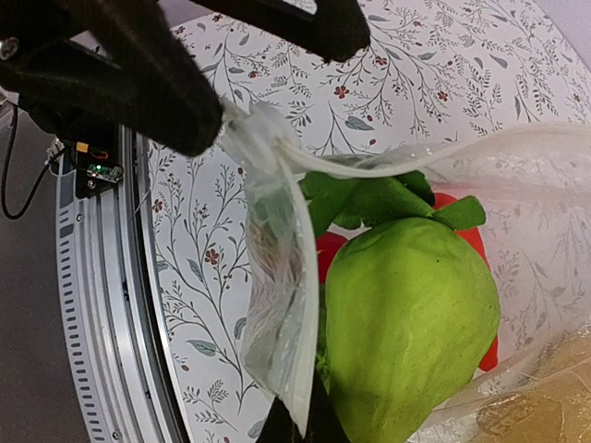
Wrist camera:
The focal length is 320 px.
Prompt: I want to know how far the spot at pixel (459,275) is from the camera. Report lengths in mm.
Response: 86

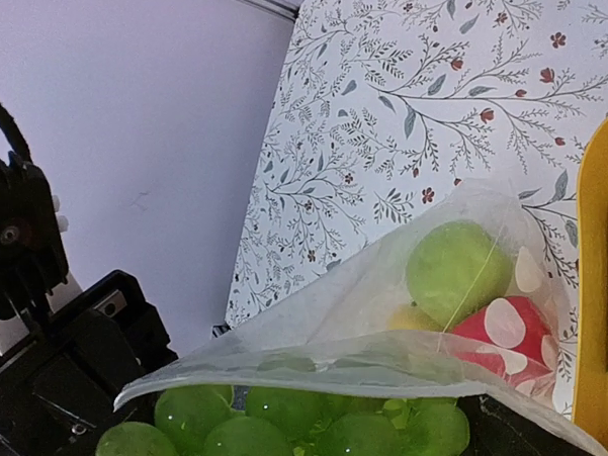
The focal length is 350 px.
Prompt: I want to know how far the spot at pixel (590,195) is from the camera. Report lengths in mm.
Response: 143

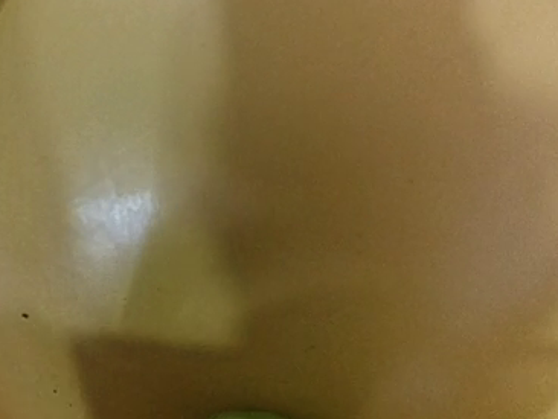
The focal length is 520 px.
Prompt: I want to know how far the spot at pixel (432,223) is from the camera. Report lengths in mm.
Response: 88

